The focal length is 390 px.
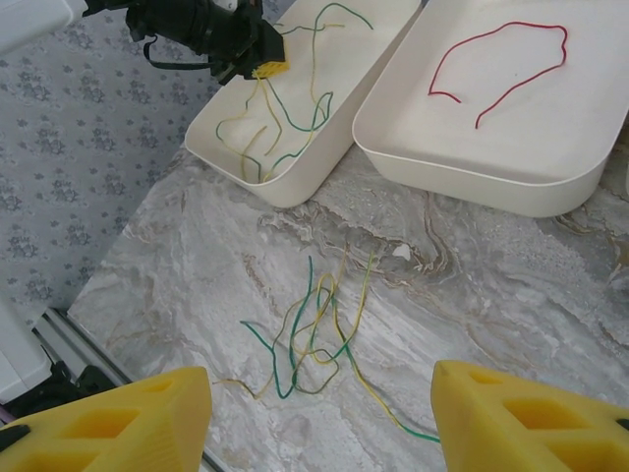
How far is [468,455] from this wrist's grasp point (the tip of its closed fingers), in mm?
35

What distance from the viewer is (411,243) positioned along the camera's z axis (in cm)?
43.1

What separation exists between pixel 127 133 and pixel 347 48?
0.445 meters

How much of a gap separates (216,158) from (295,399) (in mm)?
397

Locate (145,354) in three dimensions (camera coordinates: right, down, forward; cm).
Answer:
(-23.9, 16.6, 53.7)

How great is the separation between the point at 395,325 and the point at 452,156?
8.35 inches

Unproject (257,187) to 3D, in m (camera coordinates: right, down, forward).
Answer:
(-0.072, -0.061, 0.479)

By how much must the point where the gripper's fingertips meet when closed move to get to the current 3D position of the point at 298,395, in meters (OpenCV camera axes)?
(-0.020, 0.134, 0.315)

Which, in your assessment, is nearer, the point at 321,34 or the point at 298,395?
the point at 298,395

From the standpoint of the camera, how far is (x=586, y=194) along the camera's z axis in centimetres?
33.9

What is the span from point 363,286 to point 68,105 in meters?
0.596

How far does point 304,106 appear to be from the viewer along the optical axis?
2.058ft

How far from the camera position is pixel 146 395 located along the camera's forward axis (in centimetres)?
7.5

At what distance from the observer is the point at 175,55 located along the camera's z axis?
2.534 feet

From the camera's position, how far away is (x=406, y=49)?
0.482m

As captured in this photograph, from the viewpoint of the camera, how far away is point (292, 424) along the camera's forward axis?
397 mm

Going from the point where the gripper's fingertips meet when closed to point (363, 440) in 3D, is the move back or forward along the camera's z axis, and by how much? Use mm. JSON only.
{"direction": "forward", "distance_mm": 266}

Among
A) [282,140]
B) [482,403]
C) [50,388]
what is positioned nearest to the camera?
[482,403]

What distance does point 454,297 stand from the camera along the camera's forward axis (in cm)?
38.2

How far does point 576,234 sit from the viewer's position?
35.7 cm

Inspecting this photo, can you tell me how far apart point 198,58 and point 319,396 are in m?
0.732

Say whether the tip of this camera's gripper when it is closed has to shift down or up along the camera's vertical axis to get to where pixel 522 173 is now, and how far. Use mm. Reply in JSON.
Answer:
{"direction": "up", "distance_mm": 102}

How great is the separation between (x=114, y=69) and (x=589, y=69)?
73.4 cm

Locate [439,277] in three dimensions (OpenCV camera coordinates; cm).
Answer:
(12.9, 4.3, 39.8)

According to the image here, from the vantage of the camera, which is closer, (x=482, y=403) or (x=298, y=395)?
(x=482, y=403)

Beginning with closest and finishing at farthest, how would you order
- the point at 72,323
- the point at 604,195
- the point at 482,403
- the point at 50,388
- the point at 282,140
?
1. the point at 482,403
2. the point at 604,195
3. the point at 50,388
4. the point at 282,140
5. the point at 72,323

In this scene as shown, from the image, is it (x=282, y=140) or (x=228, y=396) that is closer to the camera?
(x=228, y=396)
